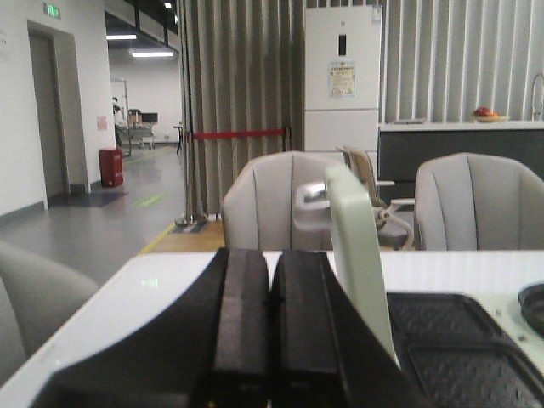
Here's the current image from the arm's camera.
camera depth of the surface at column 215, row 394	7.1 cm
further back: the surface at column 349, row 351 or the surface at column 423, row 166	the surface at column 423, row 166
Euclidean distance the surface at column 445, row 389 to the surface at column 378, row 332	11.6 cm
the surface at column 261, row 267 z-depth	10.6 cm
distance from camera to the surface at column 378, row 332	34.1 cm
